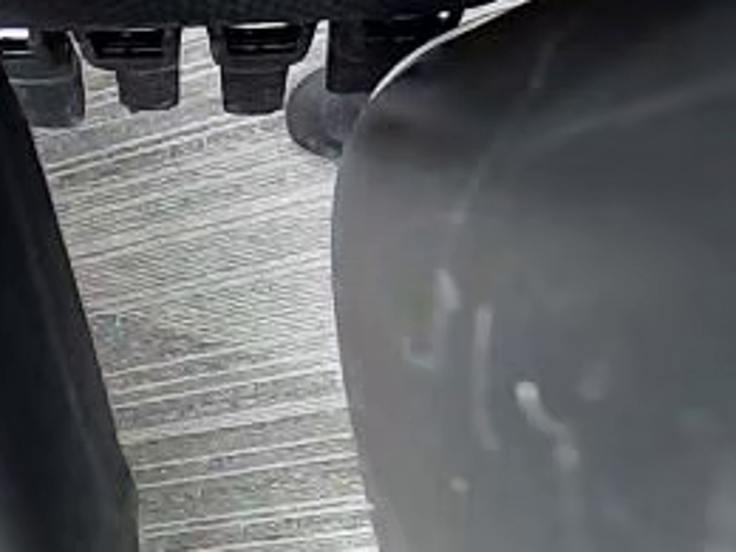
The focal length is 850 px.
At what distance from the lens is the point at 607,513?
0.085 m

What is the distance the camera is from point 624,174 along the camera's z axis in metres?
0.090

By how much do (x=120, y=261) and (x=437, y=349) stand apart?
590 millimetres

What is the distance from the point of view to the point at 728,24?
0.090m

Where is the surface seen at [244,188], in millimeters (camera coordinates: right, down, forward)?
(-91, -66, 642)

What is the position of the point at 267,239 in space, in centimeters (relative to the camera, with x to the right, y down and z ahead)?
(-7.5, -2.8, 64.7)

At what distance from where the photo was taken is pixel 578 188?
9.2 centimetres

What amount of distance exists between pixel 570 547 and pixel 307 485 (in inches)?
24.27

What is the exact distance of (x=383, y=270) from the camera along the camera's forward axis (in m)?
0.100

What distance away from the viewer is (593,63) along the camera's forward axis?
9.5cm

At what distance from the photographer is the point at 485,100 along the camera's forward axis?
100 millimetres

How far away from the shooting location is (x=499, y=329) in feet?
0.306

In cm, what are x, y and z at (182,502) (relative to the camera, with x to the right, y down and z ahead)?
(-15.0, 18.7, 68.9)

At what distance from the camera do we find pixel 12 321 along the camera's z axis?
2.50 inches

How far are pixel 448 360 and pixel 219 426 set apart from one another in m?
0.603
